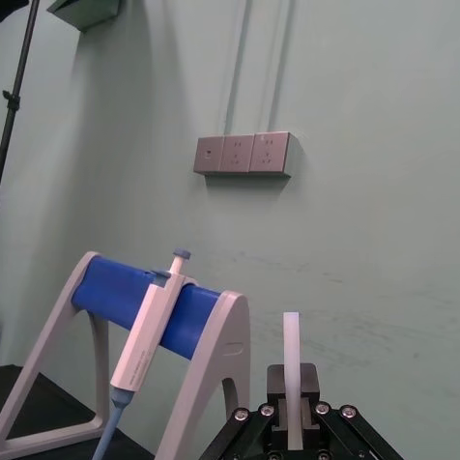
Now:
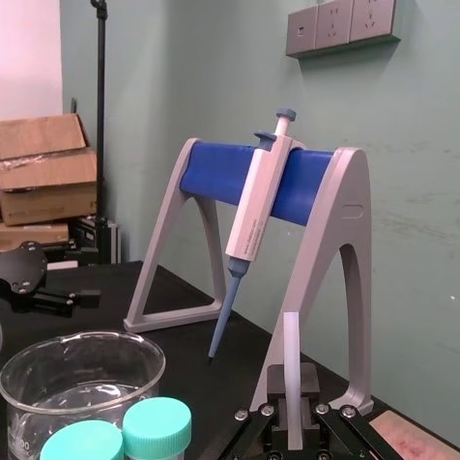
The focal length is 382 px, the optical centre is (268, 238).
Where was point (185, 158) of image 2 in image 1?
[81, 272]
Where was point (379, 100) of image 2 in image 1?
[272, 222]
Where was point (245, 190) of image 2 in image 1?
[137, 323]
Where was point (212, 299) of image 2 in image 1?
[93, 413]
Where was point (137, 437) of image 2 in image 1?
out of view
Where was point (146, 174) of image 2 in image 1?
[35, 259]
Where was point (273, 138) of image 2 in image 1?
[168, 276]
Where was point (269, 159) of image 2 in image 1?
[161, 295]
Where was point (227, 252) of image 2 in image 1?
[112, 382]
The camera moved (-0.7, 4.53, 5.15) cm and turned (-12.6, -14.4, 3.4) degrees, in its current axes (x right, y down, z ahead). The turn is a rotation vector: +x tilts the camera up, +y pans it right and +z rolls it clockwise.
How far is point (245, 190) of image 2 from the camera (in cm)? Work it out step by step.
In image 1: (137, 323)
Lens distortion: small
With the camera's turn undone = (137, 323) rotated by (12.6, 14.4, -3.4) degrees = (242, 240)
Shift in y = 240 - 190 = 50 px
Pixels from centre = 240 - 238 = 2 px
Depth = (focal length · move down - pixels from centre · move ahead) / shift = (382 · 4.53 - 2 · 5.15) / 50 = (1730.46 - 10.3) / 50 = 1720.16 / 50 = 34.4 cm
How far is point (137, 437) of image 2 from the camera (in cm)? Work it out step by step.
In image 1: out of view, so can't triangulate
Estimated depth ≈ 17.8 cm
